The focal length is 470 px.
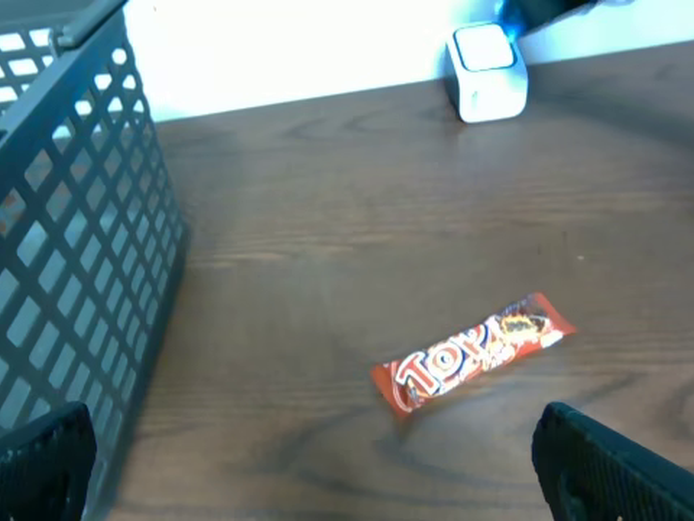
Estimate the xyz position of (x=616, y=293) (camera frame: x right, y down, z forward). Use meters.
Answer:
(0.247, 0.030, 0.450)

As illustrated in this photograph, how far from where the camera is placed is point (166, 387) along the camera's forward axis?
1.363 ft

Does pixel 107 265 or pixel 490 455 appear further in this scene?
pixel 490 455

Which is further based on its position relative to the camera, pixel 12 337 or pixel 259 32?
pixel 259 32

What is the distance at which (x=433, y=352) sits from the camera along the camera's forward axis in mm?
412

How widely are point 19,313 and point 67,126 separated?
126mm

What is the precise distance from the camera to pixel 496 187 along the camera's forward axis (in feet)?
1.840

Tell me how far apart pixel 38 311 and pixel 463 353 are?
31.7cm

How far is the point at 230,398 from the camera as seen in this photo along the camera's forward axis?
404 mm

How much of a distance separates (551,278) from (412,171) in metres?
0.215

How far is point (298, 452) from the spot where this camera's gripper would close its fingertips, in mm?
301

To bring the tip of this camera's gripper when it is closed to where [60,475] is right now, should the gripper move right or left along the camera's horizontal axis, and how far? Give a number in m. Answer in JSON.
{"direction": "left", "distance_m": 0.046}

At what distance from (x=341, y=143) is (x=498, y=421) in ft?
1.364

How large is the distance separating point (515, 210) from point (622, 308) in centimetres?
15.0

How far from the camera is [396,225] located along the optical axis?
1.750 ft

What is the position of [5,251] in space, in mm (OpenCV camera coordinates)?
(-170, -5, 219)

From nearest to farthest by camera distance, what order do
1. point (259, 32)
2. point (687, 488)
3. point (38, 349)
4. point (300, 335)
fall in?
point (687, 488), point (38, 349), point (300, 335), point (259, 32)

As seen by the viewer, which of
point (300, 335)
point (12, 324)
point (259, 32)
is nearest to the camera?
point (12, 324)

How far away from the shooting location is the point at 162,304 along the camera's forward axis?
1.421 feet

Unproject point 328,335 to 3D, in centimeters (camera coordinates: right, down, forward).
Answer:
(-1.8, 7.0, 44.1)

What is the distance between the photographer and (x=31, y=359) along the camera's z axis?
0.786 ft

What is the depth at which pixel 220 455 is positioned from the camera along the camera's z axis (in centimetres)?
37.1

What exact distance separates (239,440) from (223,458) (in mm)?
18

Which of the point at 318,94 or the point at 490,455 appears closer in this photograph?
the point at 490,455

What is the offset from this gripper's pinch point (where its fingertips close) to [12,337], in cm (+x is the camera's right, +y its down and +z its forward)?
(-16.3, 0.6, 13.1)

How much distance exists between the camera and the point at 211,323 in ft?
1.509

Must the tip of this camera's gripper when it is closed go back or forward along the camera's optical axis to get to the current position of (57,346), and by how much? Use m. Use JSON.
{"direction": "forward", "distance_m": 0.167}
